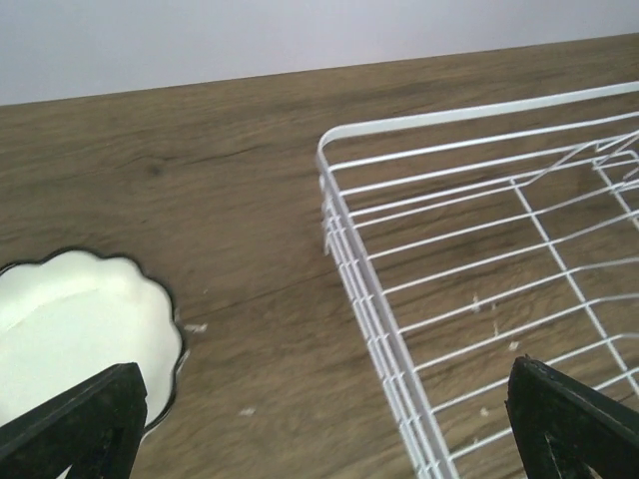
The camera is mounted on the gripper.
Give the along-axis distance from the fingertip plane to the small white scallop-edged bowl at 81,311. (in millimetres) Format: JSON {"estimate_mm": 152}
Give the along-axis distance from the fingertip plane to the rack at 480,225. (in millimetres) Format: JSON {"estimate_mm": 277}
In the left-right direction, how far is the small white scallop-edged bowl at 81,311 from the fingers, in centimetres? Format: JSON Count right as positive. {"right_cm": -16.9}
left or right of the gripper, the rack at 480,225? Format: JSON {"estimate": "right"}
